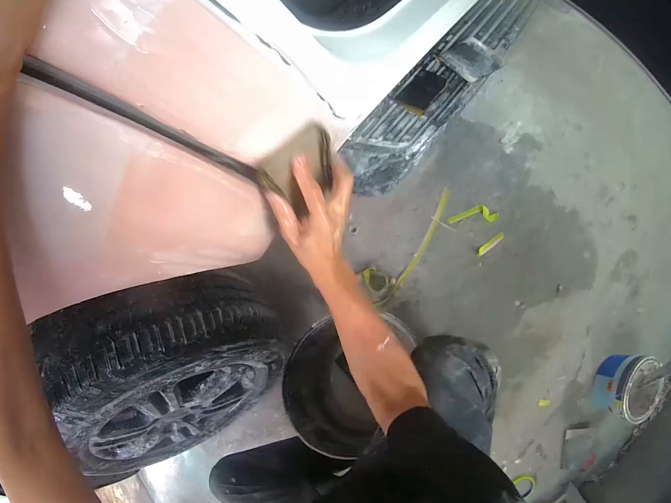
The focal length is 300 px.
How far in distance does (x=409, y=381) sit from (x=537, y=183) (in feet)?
2.508

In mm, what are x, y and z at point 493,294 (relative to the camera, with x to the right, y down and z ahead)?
(443, 114, 757)

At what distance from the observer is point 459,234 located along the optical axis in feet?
2.725

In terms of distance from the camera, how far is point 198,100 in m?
0.215

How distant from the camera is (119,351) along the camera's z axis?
0.344m

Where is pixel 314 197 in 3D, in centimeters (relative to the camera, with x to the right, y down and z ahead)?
(-2.2, -5.9, 32.8)

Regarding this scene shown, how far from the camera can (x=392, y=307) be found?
0.838 m

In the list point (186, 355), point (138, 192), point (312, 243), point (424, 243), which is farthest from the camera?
point (424, 243)

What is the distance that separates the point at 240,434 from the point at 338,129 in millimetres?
1003

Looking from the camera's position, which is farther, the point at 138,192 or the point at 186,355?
the point at 186,355

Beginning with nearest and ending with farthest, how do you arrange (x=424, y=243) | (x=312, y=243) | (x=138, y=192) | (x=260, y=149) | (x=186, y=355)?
(x=138, y=192) → (x=260, y=149) → (x=312, y=243) → (x=186, y=355) → (x=424, y=243)

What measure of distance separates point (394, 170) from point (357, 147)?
0.085 meters

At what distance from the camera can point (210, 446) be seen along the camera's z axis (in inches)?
36.62

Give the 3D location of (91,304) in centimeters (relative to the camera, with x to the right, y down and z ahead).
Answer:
(-38.1, 8.4, 36.1)

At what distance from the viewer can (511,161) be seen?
0.818 m

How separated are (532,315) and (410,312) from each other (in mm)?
361

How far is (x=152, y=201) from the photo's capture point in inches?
9.10

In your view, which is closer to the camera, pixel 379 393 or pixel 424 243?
pixel 379 393

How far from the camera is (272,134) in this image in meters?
0.285

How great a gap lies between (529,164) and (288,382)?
36.24 inches

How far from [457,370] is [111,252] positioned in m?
0.459

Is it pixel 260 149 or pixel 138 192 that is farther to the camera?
pixel 260 149

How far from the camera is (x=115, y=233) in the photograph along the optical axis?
8.31 inches
